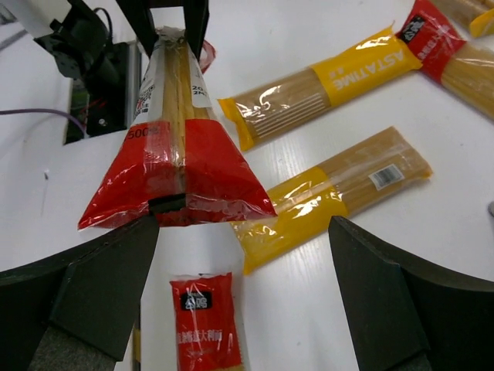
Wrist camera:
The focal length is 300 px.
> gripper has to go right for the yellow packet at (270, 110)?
yes
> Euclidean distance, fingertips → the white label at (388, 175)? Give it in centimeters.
30 centimeters.
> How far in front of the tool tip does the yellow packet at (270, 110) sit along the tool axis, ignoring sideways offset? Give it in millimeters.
Close to 292 millimeters.
